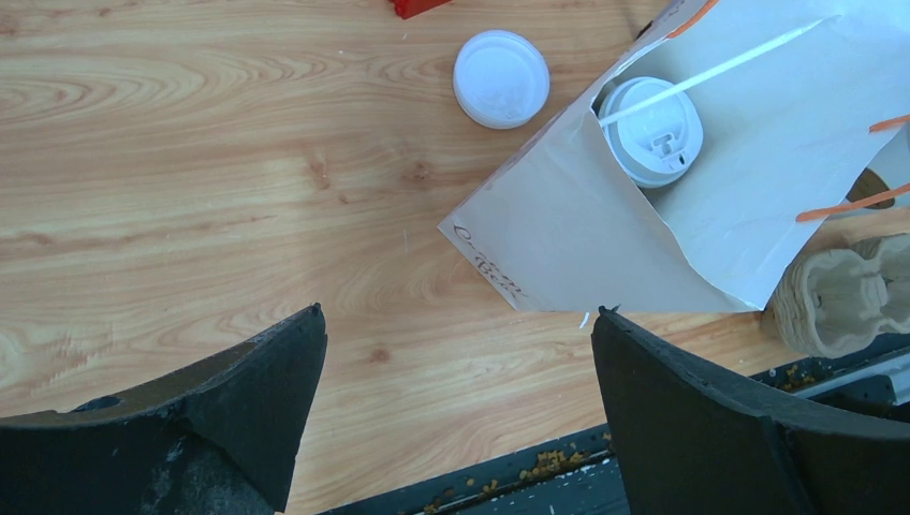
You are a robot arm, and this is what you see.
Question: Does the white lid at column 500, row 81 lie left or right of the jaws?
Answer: With the gripper as reference, the white lid at column 500, row 81 sits to the right.

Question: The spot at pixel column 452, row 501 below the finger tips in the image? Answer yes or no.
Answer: Yes.

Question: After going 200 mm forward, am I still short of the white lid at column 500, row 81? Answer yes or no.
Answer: yes

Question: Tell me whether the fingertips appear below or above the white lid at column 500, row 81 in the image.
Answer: The fingertips appear below the white lid at column 500, row 81 in the image.

